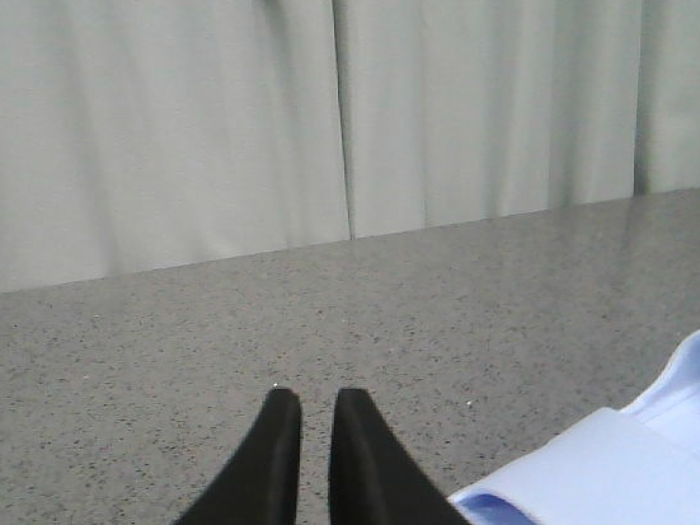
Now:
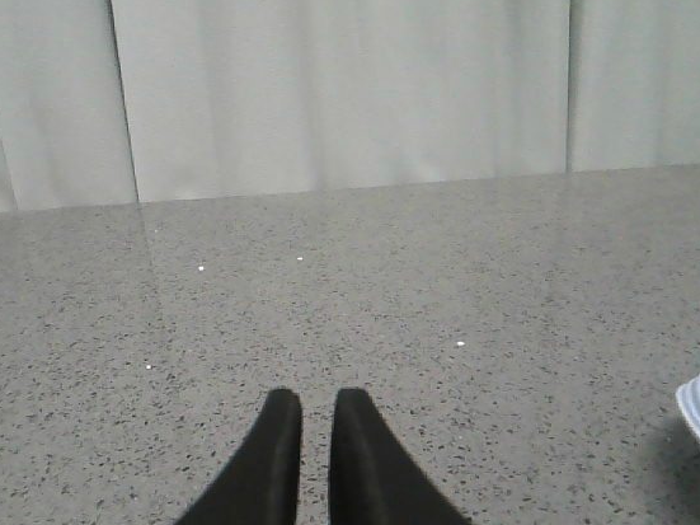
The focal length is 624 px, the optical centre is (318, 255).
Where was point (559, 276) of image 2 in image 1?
[337, 373]
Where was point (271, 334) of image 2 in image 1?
[48, 492]
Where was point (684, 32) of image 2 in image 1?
[436, 111]
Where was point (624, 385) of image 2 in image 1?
hidden
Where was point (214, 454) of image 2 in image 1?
out of view
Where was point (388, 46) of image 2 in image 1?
[171, 129]
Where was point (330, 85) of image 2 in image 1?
[115, 169]
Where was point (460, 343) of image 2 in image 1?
hidden
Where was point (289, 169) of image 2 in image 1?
[76, 257]
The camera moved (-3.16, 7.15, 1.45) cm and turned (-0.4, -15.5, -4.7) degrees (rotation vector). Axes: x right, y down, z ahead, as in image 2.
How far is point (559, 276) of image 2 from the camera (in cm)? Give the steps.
In image 1: (337, 373)
Lens distortion: small
Corrected for the turn = (337, 373) rotated by (0.4, 15.5, 4.7) degrees = (501, 382)
Parallax in y = 382 - 276 = 106 px
Pixels from centre = 382 - 255 = 127 px
Depth = (focal length * move down - pixels from centre * move ahead) / parallax = (624 * 7.15 - 127 * 1.45) / 106 = (4461.6 - 184.15) / 106 = 4277.45 / 106 = 40.4 cm
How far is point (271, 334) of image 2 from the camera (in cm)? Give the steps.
In image 1: (48, 492)
Lens distortion: small
Corrected for the turn = (48, 492) rotated by (0.4, 15.5, 4.7) degrees = (215, 455)
Parallax in y = 455 - 334 = 121 px
Pixels from centre = 455 - 255 = 200 px
Depth = (focal length * move down - pixels from centre * move ahead) / parallax = (624 * 7.15 - 200 * 1.45) / 121 = (4461.6 - 290) / 121 = 4171.6 / 121 = 34.5 cm
